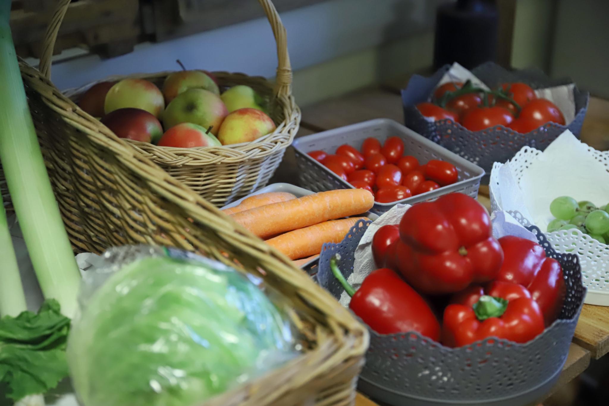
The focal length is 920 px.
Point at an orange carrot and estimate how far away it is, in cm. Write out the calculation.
Position in the image: (304, 212)
Opposite edges: (240, 224), (373, 197)
Size in the image = sqrt((373 - 240)**2 + (224 - 197)**2) = 136 px
Actual size ~ 14.4 cm
Distance from the camera = focal length * actual size / size in the image = 920 * 14.4 / 136 = 97.4 cm
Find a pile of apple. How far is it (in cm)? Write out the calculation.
Position in the image: (181, 111)
Opposite edges: (78, 103), (272, 120)
Size in the image = sqrt((272 - 78)**2 + (120 - 103)**2) = 195 px
Actual size ~ 22.3 cm
Distance from the camera = focal length * actual size / size in the image = 920 * 22.3 / 195 = 105.2 cm
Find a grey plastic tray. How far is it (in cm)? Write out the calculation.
Position in the image: (380, 131)
Opposite edges: (294, 150), (482, 169)
Size in the image = sqrt((482 - 294)**2 + (169 - 150)**2) = 189 px
Actual size ~ 23.1 cm
Distance from the camera = focal length * actual size / size in the image = 920 * 23.1 / 189 = 112.4 cm
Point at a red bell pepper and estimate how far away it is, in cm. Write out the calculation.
Position in the image: (447, 245)
Opposite edges: (397, 252), (494, 239)
Size in the image = sqrt((494 - 397)**2 + (252 - 239)**2) = 98 px
Actual size ~ 8.5 cm
Distance from the camera = focal length * actual size / size in the image = 920 * 8.5 / 98 = 79.8 cm
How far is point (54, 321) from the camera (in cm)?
76.1
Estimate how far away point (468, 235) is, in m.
0.792
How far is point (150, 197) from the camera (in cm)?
78.1
